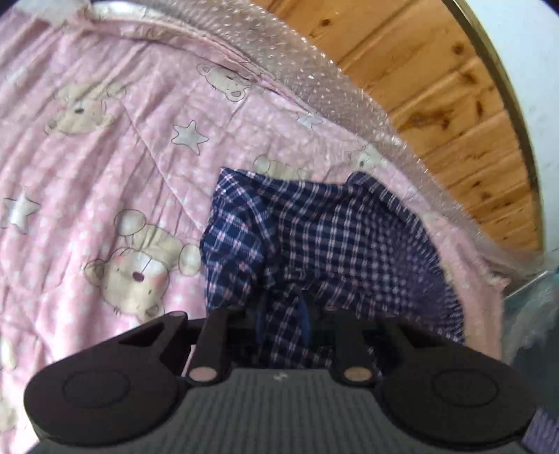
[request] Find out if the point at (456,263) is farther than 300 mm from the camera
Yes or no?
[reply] Yes
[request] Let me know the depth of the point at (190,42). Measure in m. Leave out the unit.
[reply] 0.165
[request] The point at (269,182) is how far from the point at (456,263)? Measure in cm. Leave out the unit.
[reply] 39.7
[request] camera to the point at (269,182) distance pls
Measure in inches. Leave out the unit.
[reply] 6.9
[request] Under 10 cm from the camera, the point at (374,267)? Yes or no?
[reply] No
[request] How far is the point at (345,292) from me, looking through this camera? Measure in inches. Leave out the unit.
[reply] 7.1
